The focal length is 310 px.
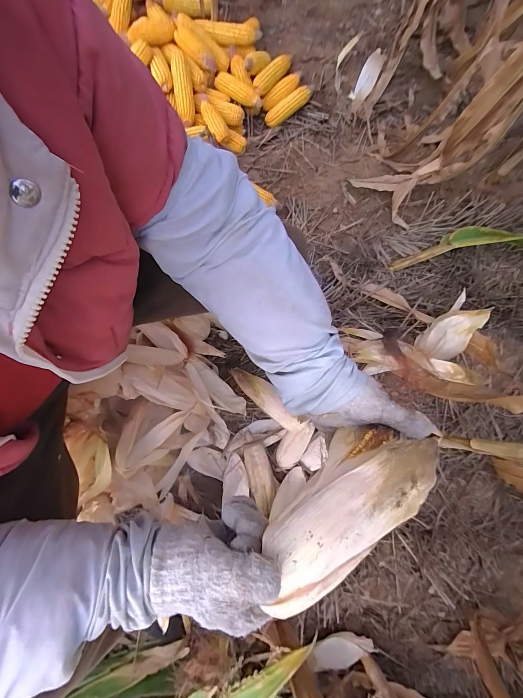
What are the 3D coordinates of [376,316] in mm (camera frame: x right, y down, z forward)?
(295, -93, 851)

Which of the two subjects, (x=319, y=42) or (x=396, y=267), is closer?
(x=396, y=267)

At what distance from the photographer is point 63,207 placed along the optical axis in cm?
13.9

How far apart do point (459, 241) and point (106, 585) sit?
3.349ft

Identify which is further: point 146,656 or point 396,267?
point 396,267

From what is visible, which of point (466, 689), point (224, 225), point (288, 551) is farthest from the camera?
point (466, 689)

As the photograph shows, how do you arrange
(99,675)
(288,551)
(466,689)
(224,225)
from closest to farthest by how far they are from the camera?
(288,551) < (224,225) < (99,675) < (466,689)

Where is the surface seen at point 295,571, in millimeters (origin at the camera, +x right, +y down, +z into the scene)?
(23, 163, 256)

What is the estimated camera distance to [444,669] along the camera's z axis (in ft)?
2.585

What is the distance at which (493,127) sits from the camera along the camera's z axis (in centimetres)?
68.7

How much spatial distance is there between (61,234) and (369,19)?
1.587m

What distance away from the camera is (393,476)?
0.300m

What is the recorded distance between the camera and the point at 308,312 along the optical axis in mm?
337

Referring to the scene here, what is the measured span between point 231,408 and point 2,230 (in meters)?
0.650

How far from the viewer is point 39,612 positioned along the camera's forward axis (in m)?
0.246

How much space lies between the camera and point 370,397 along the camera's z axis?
0.355 meters

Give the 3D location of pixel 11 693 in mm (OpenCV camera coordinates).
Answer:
(-188, 254, 244)

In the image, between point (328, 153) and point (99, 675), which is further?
point (328, 153)

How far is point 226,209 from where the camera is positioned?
28.0 cm

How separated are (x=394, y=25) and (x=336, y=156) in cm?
57.8

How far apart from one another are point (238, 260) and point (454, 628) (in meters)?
0.954

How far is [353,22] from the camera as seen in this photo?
106.5 centimetres

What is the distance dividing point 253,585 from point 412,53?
1.560 metres
